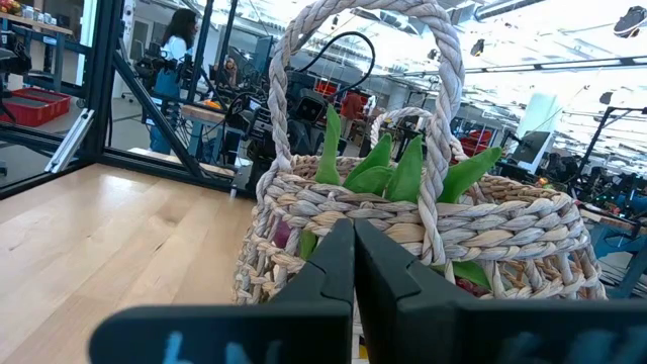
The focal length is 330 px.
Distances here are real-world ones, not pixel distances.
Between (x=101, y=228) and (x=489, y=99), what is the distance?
5.11 meters

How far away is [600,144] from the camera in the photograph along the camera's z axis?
11.787 ft

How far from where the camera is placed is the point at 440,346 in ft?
0.15

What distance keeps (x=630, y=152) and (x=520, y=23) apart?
2075 millimetres

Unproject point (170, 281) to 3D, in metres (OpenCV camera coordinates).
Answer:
(-0.191, 0.128, 0.410)

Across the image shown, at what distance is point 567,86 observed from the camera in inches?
162.77

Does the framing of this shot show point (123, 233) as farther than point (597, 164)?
No

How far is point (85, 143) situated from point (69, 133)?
0.06 m

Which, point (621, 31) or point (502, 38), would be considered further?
point (502, 38)

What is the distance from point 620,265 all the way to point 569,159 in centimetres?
127.2

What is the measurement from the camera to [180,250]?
482mm

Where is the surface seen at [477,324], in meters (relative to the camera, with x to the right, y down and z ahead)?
(0.018, 0.016, 0.037)

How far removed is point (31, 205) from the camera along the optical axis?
485 millimetres

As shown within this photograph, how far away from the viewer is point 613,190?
325.6 cm

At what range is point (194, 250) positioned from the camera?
1.627 ft

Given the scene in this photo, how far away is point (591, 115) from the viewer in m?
3.98

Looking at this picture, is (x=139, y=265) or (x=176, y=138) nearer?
(x=139, y=265)
